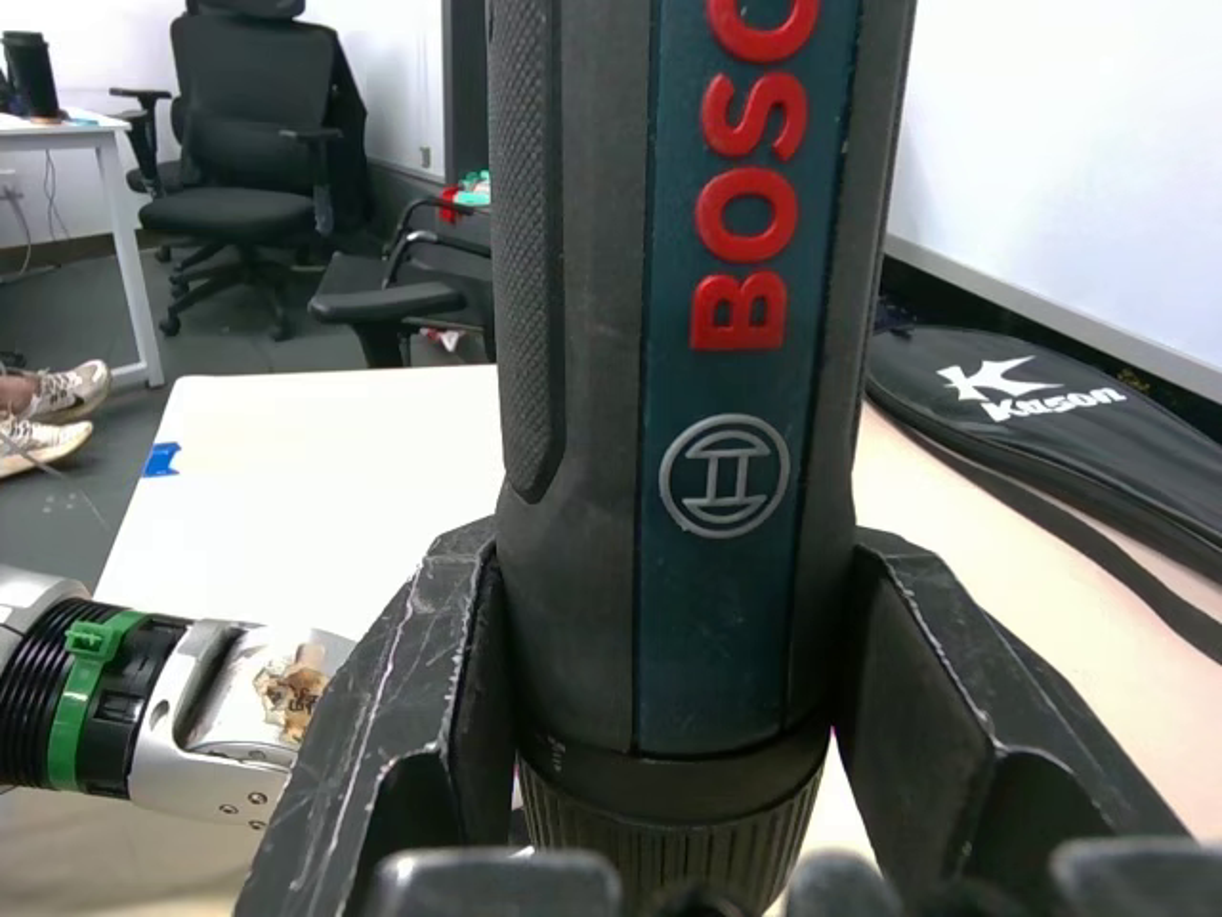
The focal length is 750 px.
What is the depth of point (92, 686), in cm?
21.5
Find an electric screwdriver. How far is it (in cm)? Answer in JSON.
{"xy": [694, 151], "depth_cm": 5.8}
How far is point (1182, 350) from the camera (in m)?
0.66
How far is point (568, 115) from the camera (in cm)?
5.8
